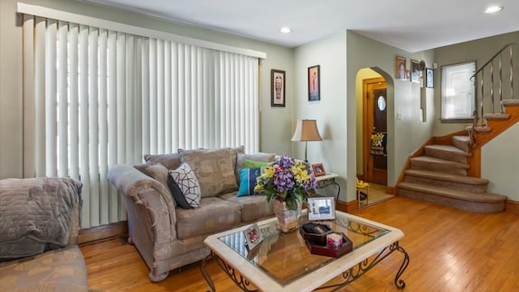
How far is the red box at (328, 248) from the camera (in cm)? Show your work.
Endpoints: (310, 253), (350, 239)
Physical size ~ 24.9 cm
Size in pixels = sqrt((350 - 310)**2 + (253 - 239)**2) = 42 px
Focal length ~ 270 px
Depth = focal length * physical size / size in pixels = 270 * 24.9 / 42 = 160.1 cm
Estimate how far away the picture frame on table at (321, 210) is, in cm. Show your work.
Endpoints: (307, 208), (335, 208)
Physical size ~ 21.0 cm
Size in pixels = 335 - 307 = 28 px
Depth = focal length * physical size / size in pixels = 270 * 21.0 / 28 = 202.5 cm
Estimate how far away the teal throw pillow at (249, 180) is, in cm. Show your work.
Endpoints: (249, 167), (249, 195)
Physical size ~ 30.2 cm
Size in pixels = 195 - 167 = 28 px
Depth = focal length * physical size / size in pixels = 270 * 30.2 / 28 = 291.2 cm
